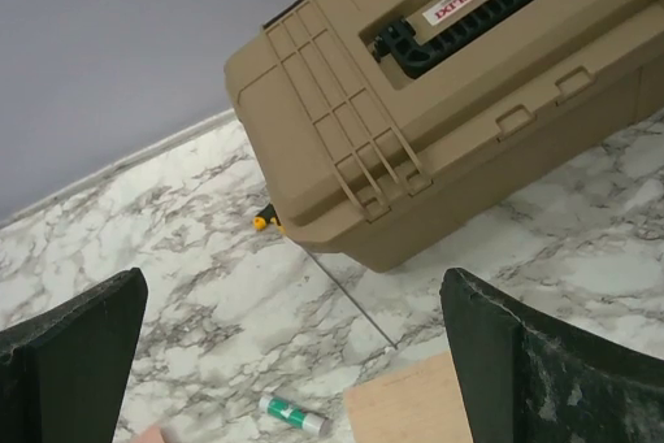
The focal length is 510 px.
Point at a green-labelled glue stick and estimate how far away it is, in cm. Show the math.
Location: (278, 408)
Edges: (259, 400), (327, 430)
Apparent size = √((327 − 259)² + (430 − 400)²) = 74 px
Real size ≈ 8.4 cm
Depth = focal length × real size ÷ apparent size = 510 × 8.4 ÷ 74 = 57.9 cm
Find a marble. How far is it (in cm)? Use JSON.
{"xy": [608, 243], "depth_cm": 48.7}
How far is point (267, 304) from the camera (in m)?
0.637
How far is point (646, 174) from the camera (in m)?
0.493
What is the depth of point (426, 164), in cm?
38.9
